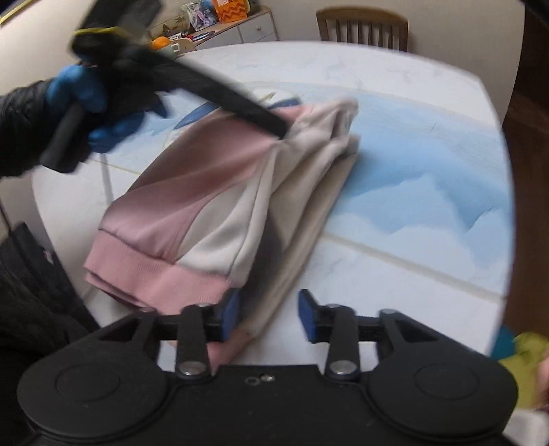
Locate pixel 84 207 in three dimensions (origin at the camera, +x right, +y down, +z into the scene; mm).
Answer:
(-315, -49, 365)

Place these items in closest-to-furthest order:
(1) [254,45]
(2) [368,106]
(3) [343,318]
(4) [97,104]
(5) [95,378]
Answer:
1. (5) [95,378]
2. (3) [343,318]
3. (4) [97,104]
4. (2) [368,106]
5. (1) [254,45]

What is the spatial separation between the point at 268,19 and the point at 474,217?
52.47 inches

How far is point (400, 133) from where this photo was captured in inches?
10.80

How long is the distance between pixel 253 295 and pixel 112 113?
18.0cm

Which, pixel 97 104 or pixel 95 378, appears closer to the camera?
pixel 95 378

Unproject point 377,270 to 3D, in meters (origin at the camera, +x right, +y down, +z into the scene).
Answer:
(0.088, 0.028, 0.191)

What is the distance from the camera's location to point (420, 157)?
24.4 centimetres

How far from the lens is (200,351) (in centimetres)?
6.5

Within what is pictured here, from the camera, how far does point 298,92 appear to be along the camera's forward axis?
37.1 cm

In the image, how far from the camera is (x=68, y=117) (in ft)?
0.457

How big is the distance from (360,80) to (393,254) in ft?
1.106

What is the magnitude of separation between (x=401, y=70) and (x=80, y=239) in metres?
0.639

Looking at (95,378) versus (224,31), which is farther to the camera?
(224,31)

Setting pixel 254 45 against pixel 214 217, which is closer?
pixel 214 217

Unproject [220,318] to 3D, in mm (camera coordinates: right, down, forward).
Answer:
(-17, 31, 91)

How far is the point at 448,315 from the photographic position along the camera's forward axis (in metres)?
0.151

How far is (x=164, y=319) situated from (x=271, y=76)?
1.589ft

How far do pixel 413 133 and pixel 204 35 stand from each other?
3.084ft

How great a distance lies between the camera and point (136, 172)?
0.361m

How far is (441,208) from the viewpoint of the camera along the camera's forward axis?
0.666 ft

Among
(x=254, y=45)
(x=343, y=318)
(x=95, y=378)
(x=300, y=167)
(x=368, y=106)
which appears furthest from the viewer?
(x=254, y=45)

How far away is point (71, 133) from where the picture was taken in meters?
0.144
